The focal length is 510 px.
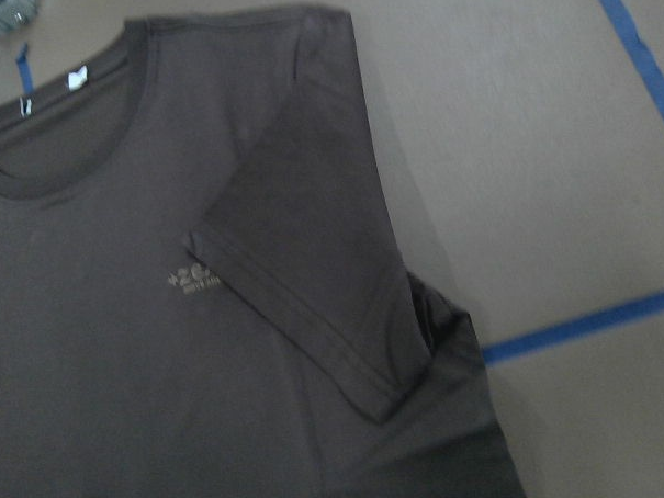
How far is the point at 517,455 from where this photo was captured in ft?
0.85

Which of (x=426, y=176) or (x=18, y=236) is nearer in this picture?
(x=426, y=176)

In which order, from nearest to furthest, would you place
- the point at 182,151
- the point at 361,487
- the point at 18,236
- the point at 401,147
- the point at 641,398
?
the point at 641,398
the point at 361,487
the point at 401,147
the point at 182,151
the point at 18,236

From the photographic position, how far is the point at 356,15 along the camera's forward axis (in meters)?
0.33

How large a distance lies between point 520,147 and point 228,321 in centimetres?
20.3

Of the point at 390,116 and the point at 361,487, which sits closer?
the point at 361,487

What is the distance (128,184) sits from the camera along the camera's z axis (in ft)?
1.20

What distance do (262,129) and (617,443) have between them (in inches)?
10.59

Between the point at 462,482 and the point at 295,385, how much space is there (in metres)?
0.10

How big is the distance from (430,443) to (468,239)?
0.370ft

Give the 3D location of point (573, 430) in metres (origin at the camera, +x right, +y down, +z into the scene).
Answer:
(0.120, 0.091, 0.253)

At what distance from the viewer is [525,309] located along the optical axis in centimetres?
27.0

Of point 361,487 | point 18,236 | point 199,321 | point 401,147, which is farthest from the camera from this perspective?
point 18,236

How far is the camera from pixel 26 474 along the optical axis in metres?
0.35

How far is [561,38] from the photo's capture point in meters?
0.29

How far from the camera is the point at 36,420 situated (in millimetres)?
356

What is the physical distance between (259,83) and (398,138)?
0.350ft

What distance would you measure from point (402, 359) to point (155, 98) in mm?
257

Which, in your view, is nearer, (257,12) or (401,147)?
(401,147)

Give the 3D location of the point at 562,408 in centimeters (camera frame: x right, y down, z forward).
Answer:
(11.6, 8.1, 25.6)

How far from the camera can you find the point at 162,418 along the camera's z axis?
1.066ft

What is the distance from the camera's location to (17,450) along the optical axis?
357mm

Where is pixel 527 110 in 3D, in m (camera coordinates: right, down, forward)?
(0.110, -0.078, 0.286)
